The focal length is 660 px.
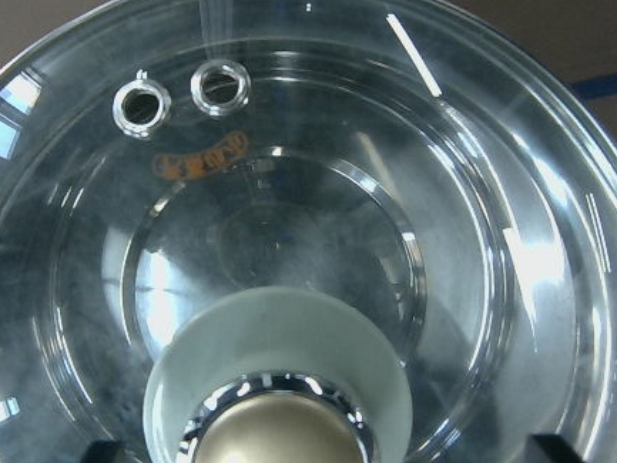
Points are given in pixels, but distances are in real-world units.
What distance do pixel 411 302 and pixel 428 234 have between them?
34mm

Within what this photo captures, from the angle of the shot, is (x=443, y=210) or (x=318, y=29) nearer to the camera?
(x=318, y=29)

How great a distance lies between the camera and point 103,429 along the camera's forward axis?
260 millimetres

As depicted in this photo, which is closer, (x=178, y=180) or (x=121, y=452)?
(x=121, y=452)

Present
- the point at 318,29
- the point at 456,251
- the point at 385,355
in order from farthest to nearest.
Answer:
1. the point at 456,251
2. the point at 318,29
3. the point at 385,355

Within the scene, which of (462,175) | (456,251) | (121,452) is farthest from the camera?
(456,251)

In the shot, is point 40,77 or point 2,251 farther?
point 2,251

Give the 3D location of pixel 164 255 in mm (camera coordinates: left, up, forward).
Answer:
(61, -10, 277)

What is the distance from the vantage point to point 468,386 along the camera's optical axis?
0.914 ft

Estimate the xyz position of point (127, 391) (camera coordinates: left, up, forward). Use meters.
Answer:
(0.075, -0.066, 0.271)

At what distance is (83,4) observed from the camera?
30.4cm

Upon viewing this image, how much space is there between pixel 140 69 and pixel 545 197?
134mm

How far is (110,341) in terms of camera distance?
26.9cm

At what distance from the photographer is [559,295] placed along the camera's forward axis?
0.228 m

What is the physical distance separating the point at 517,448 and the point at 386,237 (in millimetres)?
96

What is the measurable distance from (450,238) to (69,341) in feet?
0.516

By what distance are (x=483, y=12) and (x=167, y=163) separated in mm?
172

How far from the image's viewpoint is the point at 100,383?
0.866 ft

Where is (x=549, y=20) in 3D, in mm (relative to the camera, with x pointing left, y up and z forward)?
(-115, 101, 318)

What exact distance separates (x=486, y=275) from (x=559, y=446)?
13.4 cm

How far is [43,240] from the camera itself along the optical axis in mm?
229

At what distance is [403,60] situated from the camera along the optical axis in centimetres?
19.9

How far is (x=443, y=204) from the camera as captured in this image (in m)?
0.266
